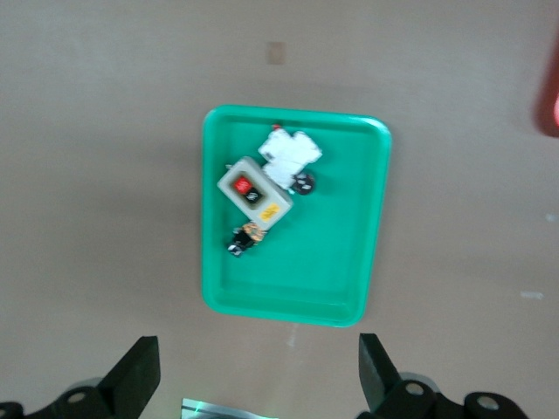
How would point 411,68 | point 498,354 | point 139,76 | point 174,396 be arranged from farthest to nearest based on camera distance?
point 174,396 > point 498,354 > point 139,76 > point 411,68

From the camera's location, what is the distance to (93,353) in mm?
650

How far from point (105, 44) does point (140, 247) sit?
31.8cm

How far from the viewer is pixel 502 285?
532 millimetres

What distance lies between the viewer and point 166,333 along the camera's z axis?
0.620 m

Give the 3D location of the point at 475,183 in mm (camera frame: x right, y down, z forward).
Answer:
(283, -43, 493)

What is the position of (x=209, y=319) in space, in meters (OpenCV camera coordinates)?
(-0.130, 0.189, 0.602)

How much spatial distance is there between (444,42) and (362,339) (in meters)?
0.453

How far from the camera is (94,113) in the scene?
519 mm

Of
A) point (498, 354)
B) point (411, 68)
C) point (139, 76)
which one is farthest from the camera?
point (498, 354)

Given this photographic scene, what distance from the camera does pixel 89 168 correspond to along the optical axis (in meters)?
0.545

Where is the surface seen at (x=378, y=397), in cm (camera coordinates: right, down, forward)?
(3.4, 6.4, 11.7)

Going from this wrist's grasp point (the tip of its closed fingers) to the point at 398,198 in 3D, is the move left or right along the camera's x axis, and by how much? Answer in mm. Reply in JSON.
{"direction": "right", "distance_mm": 186}

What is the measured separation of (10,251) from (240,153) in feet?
1.524

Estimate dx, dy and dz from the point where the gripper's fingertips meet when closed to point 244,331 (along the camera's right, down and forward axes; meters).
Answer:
(-0.058, 0.148, 0.438)

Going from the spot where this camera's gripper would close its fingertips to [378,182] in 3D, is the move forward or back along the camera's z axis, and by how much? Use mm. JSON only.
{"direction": "forward", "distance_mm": 312}

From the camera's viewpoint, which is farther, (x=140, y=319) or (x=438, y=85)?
(x=140, y=319)

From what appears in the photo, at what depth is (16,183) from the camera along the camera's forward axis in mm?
566

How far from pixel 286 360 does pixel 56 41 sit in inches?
24.96

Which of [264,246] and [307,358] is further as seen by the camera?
[307,358]

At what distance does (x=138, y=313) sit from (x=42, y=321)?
19.9cm

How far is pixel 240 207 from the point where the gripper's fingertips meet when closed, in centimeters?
32.9

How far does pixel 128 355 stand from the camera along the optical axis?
0.130 m

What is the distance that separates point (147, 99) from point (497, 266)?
59.6 cm

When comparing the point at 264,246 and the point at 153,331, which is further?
the point at 153,331

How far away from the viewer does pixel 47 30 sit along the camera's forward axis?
1.614 feet

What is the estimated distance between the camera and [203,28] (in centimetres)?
47.0
